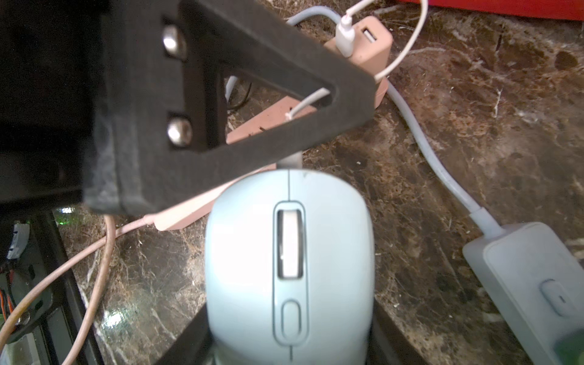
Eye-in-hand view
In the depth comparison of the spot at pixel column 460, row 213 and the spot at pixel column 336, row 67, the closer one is the spot at pixel column 336, row 67.
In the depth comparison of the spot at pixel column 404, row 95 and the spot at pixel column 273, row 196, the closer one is the spot at pixel column 273, row 196.
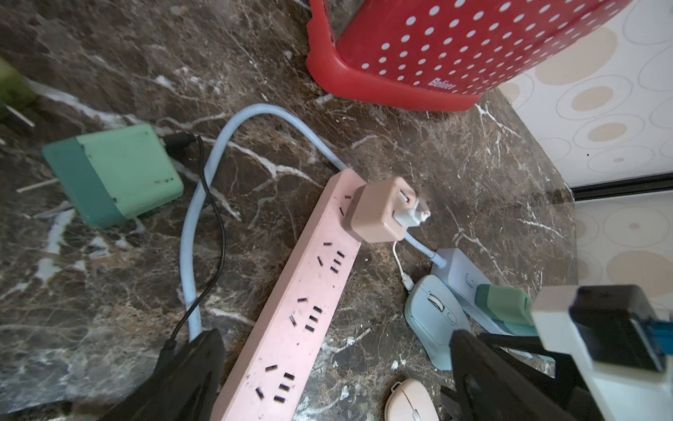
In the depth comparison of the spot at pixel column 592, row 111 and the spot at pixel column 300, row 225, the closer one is the spot at pixel column 300, row 225.
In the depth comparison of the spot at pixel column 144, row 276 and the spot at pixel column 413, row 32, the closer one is the spot at pixel column 144, row 276.
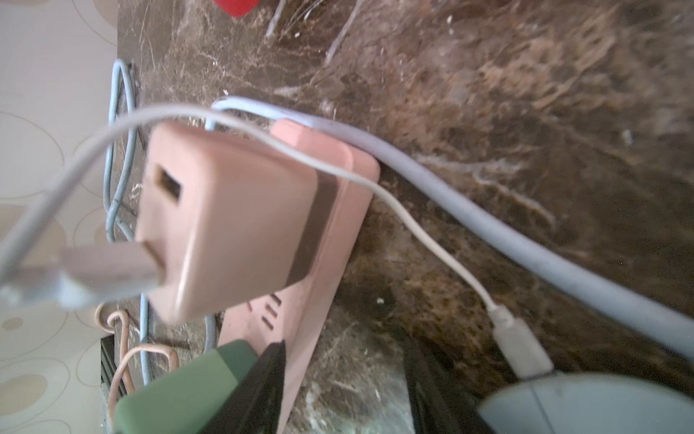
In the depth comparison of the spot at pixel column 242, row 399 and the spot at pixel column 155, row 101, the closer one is the spot at pixel column 242, row 399.
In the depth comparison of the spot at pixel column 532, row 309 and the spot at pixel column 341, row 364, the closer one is the spot at pixel column 532, row 309.
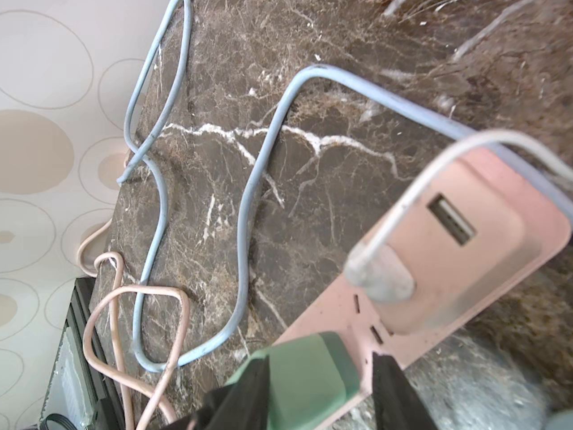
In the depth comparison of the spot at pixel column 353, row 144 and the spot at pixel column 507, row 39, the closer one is the spot at pixel column 507, row 39.
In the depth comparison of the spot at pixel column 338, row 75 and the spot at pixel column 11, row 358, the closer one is the spot at pixel column 338, row 75.
